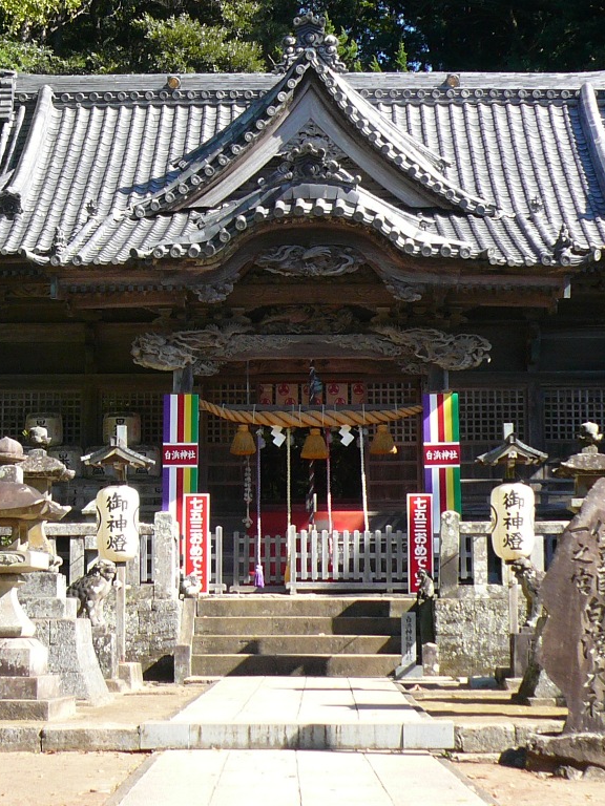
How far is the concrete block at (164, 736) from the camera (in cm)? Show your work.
Edges: (138, 737), (190, 734)
Actual size ≈ 38.1 cm
Size in the image = √((190 - 138)² + (737 - 734)²) = 52 px
Focal length ≈ 1110 px
Depth = focal length × actual size / size in the image = 1110 × 38.1 / 52 = 813.3 cm
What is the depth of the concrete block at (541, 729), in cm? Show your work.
Edges: (514, 741), (559, 724)
Actual size ≈ 35.3 cm
Size in the image = √((559 - 514)² + (741 - 724)²) = 48 px
Depth = focal length × actual size / size in the image = 1110 × 35.3 / 48 = 816.3 cm
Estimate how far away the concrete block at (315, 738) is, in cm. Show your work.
Edges: (295, 746), (331, 746)
Actual size ≈ 26.4 cm
Size in the image = 331 - 295 = 36 px
Depth = focal length × actual size / size in the image = 1110 × 26.4 / 36 = 814.0 cm
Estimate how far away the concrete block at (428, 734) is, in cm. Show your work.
Edges: (402, 736), (455, 736)
Actual size ≈ 38.9 cm
Size in the image = 455 - 402 = 53 px
Depth = focal length × actual size / size in the image = 1110 × 38.9 / 53 = 814.7 cm
